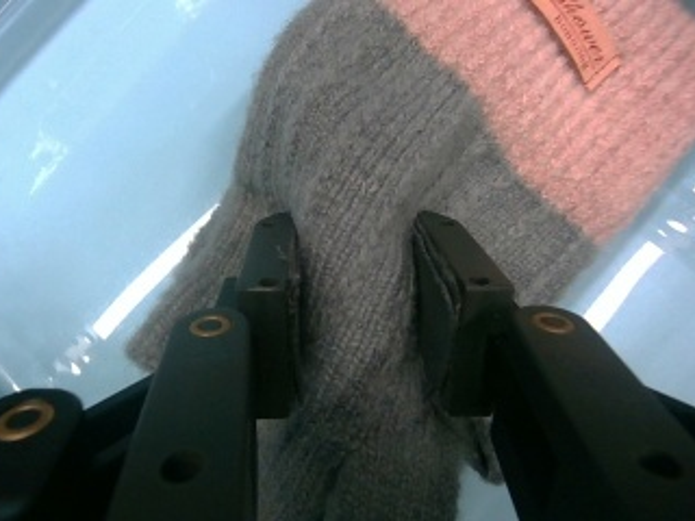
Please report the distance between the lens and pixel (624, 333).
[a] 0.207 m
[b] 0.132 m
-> [b]
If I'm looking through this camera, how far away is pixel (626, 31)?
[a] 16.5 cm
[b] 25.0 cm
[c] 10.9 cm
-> [c]
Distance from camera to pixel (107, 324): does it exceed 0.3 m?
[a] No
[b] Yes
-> [a]
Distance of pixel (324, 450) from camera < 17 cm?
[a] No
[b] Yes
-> [b]
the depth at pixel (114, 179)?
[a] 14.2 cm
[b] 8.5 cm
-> [a]
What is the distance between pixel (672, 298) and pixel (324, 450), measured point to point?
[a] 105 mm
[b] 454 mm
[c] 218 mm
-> [a]
